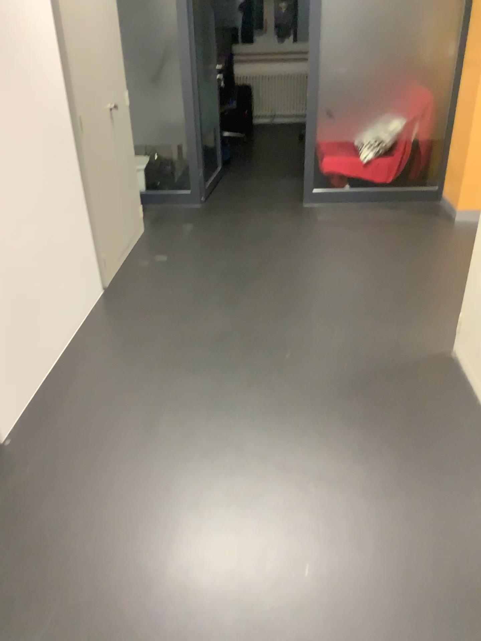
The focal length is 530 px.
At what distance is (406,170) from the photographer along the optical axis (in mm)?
4438

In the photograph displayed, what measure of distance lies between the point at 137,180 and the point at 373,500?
3205 mm

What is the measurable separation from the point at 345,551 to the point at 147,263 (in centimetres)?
247

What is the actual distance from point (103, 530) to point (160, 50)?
3.70 meters

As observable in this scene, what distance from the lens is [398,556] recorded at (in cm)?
159

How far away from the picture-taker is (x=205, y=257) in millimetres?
3684

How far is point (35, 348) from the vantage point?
2.34 metres

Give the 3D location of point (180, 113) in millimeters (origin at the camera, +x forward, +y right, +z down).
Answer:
(4297, -480, -1633)

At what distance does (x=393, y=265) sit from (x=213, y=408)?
183 centimetres

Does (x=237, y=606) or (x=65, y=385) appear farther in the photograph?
(x=65, y=385)

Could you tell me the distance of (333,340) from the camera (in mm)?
2686

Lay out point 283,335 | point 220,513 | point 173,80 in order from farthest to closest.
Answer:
point 173,80
point 283,335
point 220,513

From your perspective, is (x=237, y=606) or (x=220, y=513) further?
(x=220, y=513)

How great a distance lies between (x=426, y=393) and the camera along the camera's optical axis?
90.0 inches

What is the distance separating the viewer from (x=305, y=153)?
4520 millimetres

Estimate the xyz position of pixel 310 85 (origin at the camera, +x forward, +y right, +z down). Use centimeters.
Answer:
(413, 56, -179)

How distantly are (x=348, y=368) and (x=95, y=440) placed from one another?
3.85 feet

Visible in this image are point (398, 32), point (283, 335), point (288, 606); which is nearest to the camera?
point (288, 606)

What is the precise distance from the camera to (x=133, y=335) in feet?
9.10

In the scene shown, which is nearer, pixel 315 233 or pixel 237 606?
pixel 237 606

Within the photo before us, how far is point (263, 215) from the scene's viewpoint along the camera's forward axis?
14.8 feet

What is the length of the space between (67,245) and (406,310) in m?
1.84

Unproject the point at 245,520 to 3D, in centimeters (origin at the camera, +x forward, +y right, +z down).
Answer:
(172, 2, 67)
